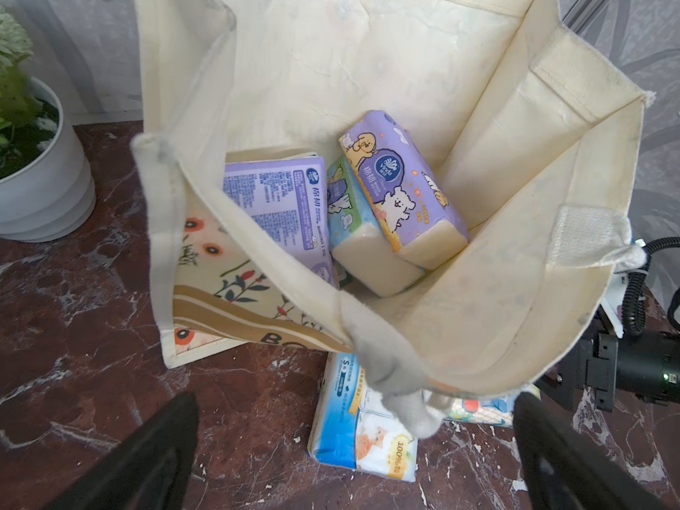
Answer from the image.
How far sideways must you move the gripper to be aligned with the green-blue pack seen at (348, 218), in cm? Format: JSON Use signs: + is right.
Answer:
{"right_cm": -0.9}
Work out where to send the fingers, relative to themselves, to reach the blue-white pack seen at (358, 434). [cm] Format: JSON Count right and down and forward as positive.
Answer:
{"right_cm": 0.0, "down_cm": 17.7, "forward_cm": 10.4}
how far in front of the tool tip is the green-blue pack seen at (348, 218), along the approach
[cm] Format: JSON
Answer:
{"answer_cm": 20.5}
